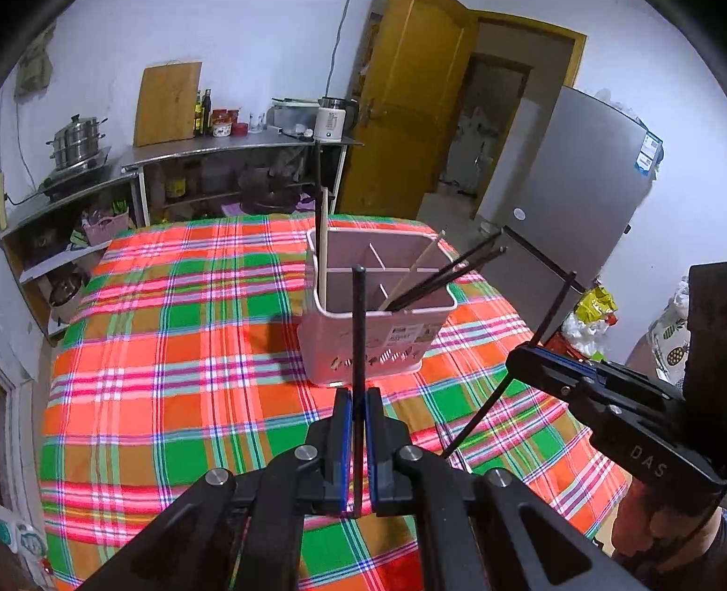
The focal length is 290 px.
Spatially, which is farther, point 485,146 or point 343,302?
point 485,146

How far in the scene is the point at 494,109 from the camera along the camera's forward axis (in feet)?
9.292

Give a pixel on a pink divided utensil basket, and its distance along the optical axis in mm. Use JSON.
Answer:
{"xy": [378, 336], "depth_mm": 279}

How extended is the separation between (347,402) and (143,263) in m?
0.475

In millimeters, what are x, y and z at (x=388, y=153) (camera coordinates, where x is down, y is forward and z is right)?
(-914, 1694, 158)

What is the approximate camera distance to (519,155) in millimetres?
2397

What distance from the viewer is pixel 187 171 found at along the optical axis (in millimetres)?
1199

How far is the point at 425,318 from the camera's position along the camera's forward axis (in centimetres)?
28.2

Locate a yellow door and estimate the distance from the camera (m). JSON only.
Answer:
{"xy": [411, 101], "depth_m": 1.515}

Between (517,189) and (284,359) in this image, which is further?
(517,189)

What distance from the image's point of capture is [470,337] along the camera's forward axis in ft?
1.370

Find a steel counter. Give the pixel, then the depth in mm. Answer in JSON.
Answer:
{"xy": [223, 148], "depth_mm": 992}

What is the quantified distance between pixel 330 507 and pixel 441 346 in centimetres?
34.9

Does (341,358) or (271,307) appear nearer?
(341,358)

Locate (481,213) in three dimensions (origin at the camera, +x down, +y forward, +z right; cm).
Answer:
(-94.8, 299.9, 133.8)

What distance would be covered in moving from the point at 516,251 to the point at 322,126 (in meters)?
1.098

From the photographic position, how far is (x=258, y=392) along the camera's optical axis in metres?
0.277

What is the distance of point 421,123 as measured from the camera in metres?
1.684

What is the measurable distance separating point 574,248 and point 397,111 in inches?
49.96

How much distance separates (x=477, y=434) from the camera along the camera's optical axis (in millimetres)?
295

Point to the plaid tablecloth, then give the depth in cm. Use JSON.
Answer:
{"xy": [176, 369], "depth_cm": 26.6}
